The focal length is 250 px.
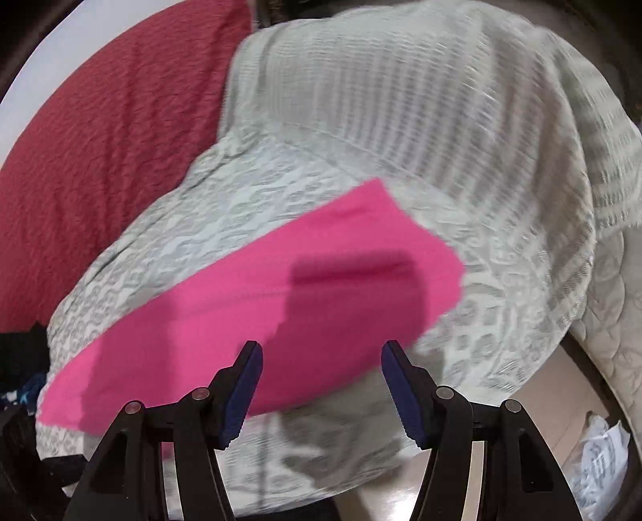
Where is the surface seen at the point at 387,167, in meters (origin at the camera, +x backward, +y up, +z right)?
(-0.261, 0.130, 0.079)

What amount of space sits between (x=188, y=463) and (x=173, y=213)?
493mm

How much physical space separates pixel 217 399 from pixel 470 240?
0.214m

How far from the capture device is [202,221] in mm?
349

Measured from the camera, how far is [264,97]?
14.67 inches

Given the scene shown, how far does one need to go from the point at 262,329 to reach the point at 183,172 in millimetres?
456

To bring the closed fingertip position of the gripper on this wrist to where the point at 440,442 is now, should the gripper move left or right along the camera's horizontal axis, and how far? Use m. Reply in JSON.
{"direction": "right", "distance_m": 0.032}

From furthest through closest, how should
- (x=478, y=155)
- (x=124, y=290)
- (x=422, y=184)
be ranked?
1. (x=124, y=290)
2. (x=422, y=184)
3. (x=478, y=155)

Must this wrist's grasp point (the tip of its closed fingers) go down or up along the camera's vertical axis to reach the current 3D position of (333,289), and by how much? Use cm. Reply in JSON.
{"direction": "up", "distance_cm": 2.8}

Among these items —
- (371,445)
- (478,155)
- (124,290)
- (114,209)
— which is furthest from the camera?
(114,209)

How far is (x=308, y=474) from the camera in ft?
0.416

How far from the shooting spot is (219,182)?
434 mm

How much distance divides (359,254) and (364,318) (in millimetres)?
57

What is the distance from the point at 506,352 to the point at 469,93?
0.223 metres

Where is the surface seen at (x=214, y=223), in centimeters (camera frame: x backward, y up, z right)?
(-33.9, 8.3, -15.7)

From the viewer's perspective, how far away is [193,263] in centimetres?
29.7

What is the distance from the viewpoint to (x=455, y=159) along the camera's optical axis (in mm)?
196

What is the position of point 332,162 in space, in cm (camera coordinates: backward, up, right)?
(-32.3, 16.4, 1.9)

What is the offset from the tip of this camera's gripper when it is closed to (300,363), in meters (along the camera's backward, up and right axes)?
(-0.038, -0.023, -0.014)

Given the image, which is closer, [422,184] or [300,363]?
[300,363]

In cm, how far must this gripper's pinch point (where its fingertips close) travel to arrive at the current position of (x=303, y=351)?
4.7

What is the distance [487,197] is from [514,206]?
30 mm

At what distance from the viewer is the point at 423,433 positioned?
0.060 metres

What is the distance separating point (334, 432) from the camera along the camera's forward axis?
0.140m

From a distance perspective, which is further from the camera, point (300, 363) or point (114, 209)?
point (114, 209)

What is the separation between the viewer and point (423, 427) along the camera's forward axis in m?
0.061
